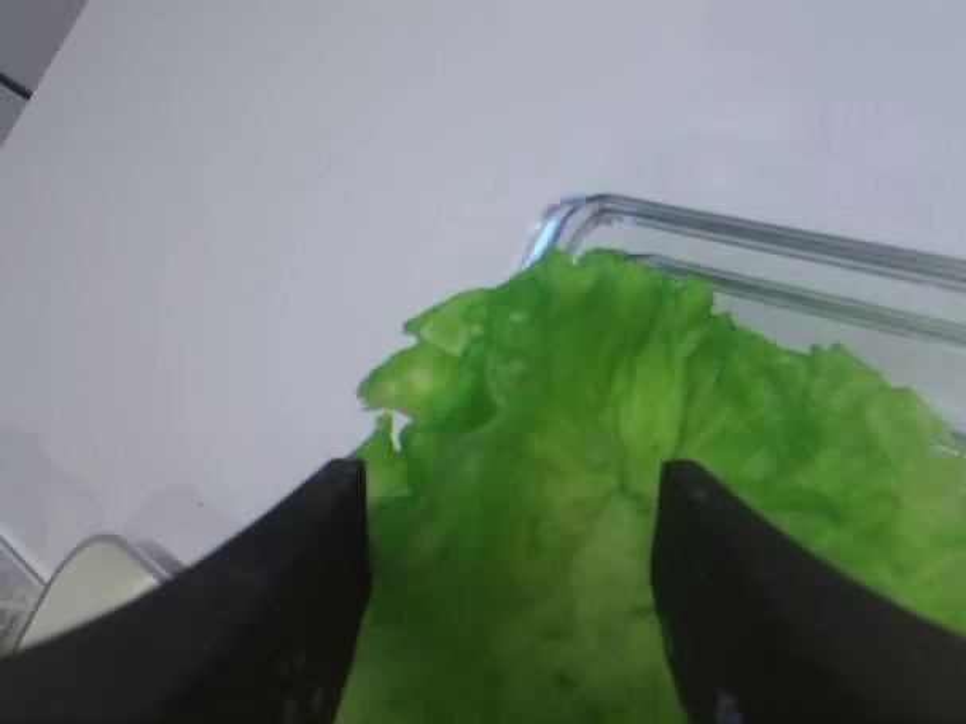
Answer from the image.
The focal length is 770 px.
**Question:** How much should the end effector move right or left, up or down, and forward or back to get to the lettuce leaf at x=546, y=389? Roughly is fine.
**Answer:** 0 inches to the right, then 0 inches up, then 1 inch forward

